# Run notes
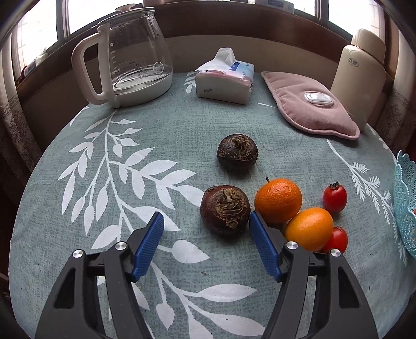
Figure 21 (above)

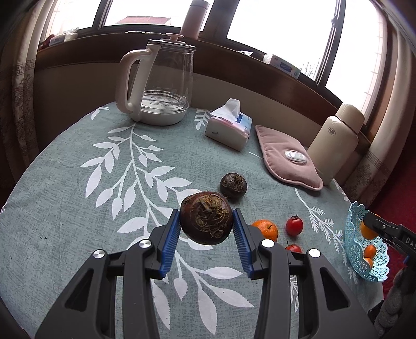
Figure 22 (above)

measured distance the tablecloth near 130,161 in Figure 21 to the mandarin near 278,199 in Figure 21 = 15.4 cm
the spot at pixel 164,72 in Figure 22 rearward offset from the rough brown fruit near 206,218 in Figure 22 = 18.1 cm
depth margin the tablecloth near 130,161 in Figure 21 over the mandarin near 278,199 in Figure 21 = 5.9 cm
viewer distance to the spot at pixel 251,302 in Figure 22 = 12.5 cm
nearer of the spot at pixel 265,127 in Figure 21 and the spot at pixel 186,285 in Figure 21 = The spot at pixel 186,285 in Figure 21
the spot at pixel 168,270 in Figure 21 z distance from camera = 10.3 cm
